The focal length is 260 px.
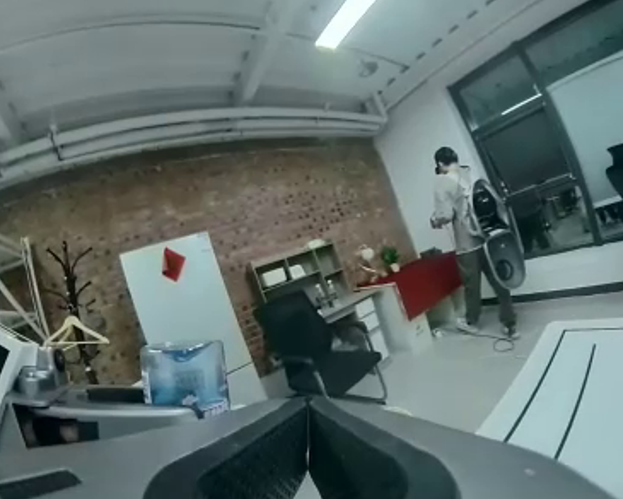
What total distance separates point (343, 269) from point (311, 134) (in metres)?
1.55

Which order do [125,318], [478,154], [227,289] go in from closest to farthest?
[125,318] < [227,289] < [478,154]

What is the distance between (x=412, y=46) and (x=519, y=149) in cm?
152.5

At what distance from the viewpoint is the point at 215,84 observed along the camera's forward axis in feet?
6.59

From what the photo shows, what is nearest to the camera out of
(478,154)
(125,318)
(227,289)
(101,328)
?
(101,328)

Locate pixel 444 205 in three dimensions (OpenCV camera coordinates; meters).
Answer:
(1.143, -0.389, 2.092)

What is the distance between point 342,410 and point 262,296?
2008mm

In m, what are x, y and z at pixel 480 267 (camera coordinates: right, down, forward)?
(1.498, 0.135, 2.061)

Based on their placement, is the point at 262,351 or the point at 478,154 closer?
the point at 262,351

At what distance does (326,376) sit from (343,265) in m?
1.38

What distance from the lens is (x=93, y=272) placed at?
1.55m

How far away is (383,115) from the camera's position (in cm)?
292.4

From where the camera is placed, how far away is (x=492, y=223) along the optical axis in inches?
77.84

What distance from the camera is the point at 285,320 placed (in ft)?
5.59

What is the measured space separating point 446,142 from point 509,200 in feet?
3.10

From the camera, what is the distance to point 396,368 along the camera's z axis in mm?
2045

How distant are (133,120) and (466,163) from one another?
307.5 cm

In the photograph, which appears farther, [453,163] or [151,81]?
[453,163]

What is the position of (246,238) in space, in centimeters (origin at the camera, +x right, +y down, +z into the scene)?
(-56.3, -10.1, 220.8)

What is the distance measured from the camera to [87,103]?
150.0cm

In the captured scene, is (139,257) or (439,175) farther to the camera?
(439,175)

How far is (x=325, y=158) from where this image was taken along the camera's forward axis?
2879mm

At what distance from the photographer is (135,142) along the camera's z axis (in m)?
1.70
